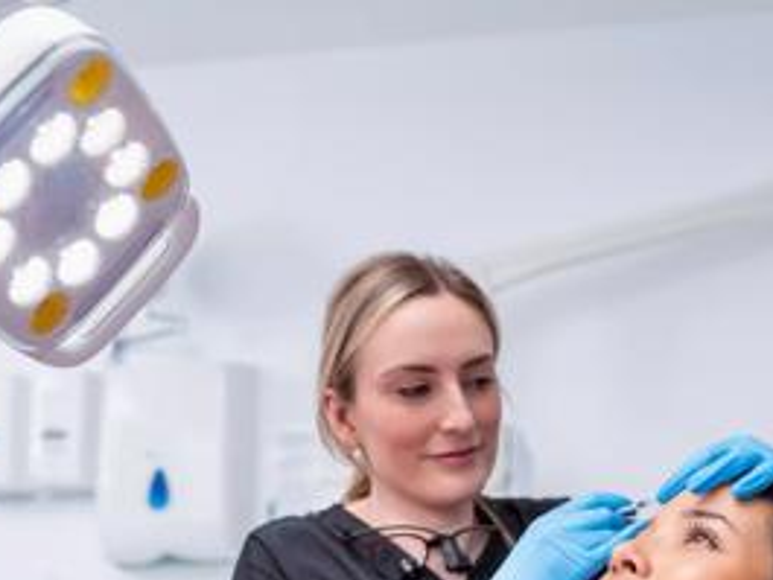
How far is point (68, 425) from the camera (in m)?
2.63
